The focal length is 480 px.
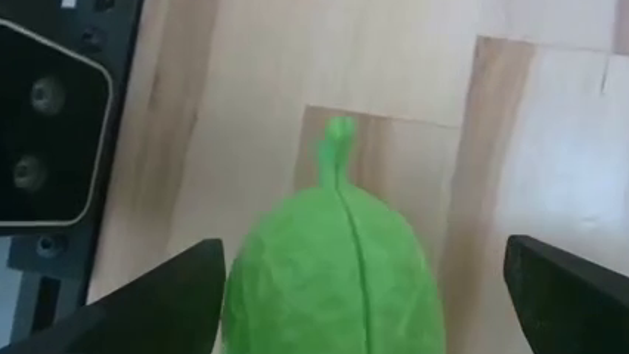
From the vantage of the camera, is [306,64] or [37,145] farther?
[306,64]

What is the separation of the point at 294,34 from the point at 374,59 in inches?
0.95

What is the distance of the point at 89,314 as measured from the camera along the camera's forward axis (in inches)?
2.72

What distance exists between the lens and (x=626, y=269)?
0.396 ft

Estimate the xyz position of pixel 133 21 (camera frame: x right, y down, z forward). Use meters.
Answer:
(-0.054, -0.047, 0.143)

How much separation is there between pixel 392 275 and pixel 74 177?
83 millimetres

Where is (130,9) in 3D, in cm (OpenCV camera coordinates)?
(-5.5, -5.0, 14.3)

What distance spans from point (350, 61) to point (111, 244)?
8.7 centimetres

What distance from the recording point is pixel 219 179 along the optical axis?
13.7 cm

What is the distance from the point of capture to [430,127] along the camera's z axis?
5.10 inches

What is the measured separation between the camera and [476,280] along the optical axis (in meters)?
0.126

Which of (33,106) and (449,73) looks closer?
(33,106)

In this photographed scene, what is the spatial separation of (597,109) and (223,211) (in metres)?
0.104

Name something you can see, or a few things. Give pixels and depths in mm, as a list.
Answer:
- green toy vegetable [334,310]: 92 mm

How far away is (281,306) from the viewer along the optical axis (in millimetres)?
93

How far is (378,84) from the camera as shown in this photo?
5.21 inches

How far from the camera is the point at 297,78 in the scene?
0.136m
